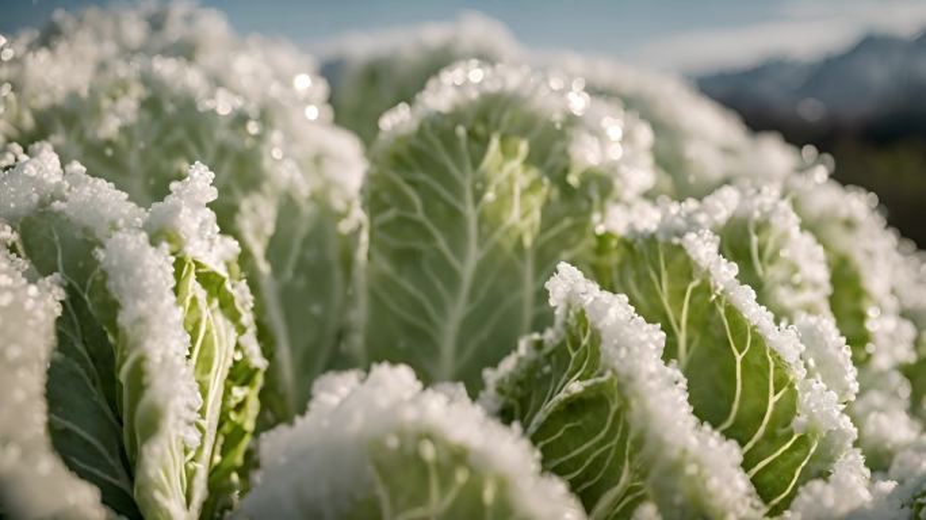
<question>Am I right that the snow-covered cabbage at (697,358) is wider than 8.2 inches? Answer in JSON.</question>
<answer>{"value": false}</answer>
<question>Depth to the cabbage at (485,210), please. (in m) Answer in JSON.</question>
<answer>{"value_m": 0.718}</answer>
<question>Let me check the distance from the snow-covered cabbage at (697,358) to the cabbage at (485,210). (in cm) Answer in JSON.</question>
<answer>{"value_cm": 15.2}</answer>
